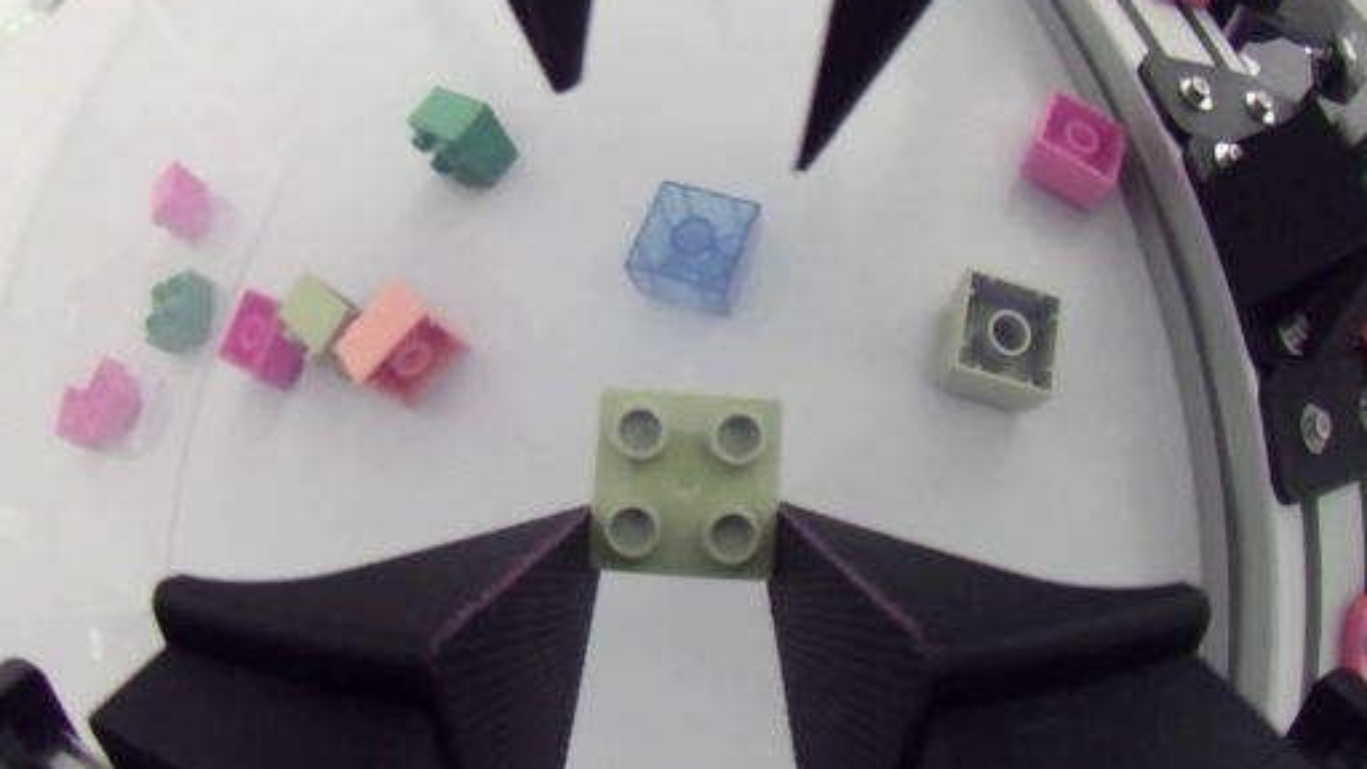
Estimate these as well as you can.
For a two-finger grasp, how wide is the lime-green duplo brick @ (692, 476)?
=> Approx. 3.0cm.
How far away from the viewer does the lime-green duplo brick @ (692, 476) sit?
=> Approx. 9.7cm.
